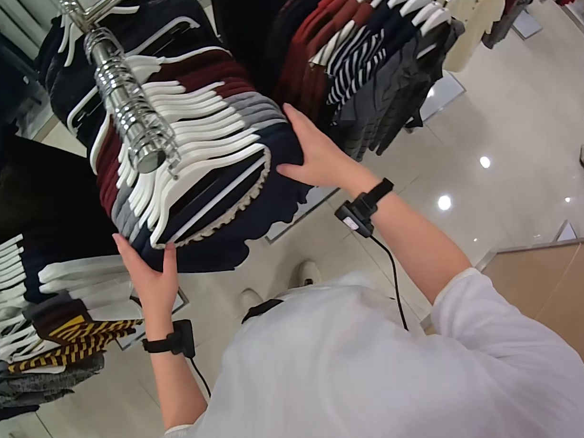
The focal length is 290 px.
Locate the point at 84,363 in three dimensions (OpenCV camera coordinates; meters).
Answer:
(-0.823, 0.575, 0.828)

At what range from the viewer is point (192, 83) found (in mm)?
456

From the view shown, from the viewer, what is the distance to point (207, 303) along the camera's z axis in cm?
154.4

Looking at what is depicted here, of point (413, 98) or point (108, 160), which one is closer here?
point (108, 160)

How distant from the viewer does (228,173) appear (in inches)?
17.72

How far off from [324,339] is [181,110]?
1.281ft

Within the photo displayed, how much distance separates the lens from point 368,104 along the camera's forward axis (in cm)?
53.9

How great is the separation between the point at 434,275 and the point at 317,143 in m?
0.267

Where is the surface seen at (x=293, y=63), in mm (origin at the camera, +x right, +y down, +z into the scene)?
(0, -353, 602)

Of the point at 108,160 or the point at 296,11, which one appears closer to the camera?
the point at 108,160

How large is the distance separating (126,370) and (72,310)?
1.261 metres

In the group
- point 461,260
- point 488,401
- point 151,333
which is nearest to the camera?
point 488,401

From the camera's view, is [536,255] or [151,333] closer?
[151,333]

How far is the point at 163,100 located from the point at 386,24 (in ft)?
1.431

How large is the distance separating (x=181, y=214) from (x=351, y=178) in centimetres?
27.7

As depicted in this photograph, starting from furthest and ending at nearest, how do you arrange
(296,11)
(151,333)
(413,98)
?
(413,98) > (296,11) > (151,333)

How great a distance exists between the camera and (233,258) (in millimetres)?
902

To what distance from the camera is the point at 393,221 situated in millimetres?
404

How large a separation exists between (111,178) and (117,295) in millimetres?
349

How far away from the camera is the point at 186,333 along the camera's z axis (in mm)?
474

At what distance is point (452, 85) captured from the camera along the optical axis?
64.00 inches

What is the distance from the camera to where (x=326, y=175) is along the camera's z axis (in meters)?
0.455

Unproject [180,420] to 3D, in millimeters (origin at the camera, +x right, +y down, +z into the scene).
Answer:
(-183, 324, 361)
